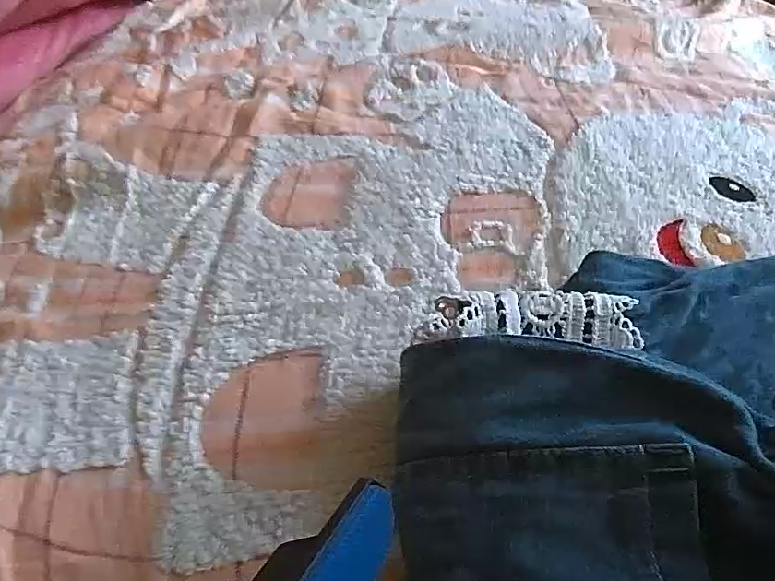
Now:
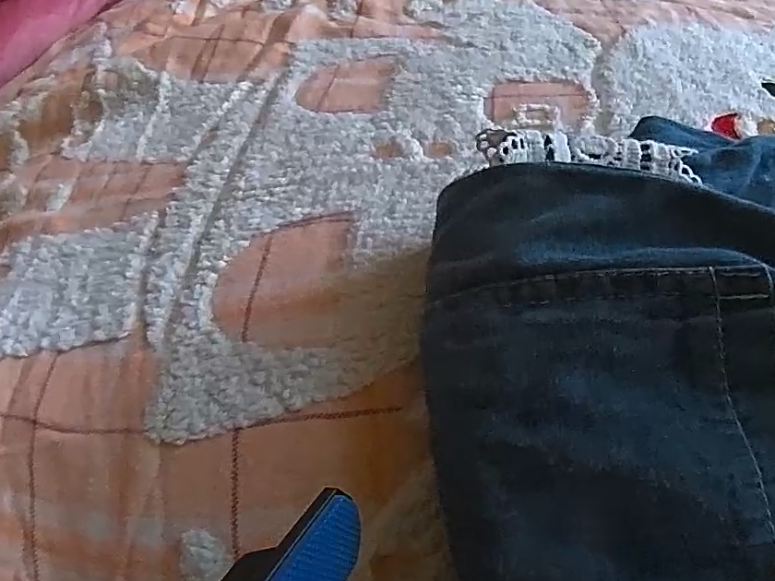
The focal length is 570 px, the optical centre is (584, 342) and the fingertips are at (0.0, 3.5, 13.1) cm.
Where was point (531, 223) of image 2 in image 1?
[485, 401]
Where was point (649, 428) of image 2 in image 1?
out of view
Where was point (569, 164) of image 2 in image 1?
[519, 337]
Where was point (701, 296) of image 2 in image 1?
[632, 471]
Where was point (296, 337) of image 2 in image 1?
[282, 479]
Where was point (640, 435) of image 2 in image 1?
out of view
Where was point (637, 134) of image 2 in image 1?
[583, 271]
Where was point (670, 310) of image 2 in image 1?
[605, 484]
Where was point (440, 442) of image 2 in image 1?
out of view
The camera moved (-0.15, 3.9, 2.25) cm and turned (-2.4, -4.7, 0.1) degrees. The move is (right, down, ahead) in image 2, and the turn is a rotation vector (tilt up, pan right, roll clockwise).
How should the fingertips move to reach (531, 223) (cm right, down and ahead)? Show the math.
In image 1: (485, 401)
Lens distortion: small
Corrected for the turn = (485, 401) rotated by (2.4, 4.7, -0.1) degrees = (533, 377)
Disparity in y = 377 - 223 = 154 px
Pixels from centre = 377 - 342 = 35 px
Depth = (focal length · move down - pixels from centre · move ahead) / disparity = (570 · 3.9 - 35 · 2.25) / 154 = (2223 - 78.75) / 154 = 2144.25 / 154 = 13.9 cm
Right of the camera = (x - centre x) · depth / focal length = (531 - 584) · 13.9 / 570 = -1.3 cm
Down from the camera = (y - centre y) · depth / focal length = (223 - 342) · 13.9 / 570 = -2.9 cm
From the fingertips = (right, down, depth) - fingertips = (-1.3, -2.9, 13.9) - (0.0, 3.5, 13.1) = (-1.3, -6.4, 0.8) cm
Between the fingers? no
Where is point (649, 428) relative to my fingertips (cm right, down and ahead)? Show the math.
In image 1: out of view, so can't triangulate
Depth by eye ≈ 11.3 cm
Right of the camera = (x - centre x) · depth / focal length = (649 - 584) · 11.3 / 570 = 1.3 cm
Down from the camera = (y - centre y) · depth / focal length = (428 - 342) · 11.3 / 570 = 1.7 cm
From the fingertips = (right, down, depth) - fingertips = (1.3, 1.7, 11.3) - (0.0, 3.5, 13.1) = (1.3, -1.8, -1.8) cm
Between the fingers? no
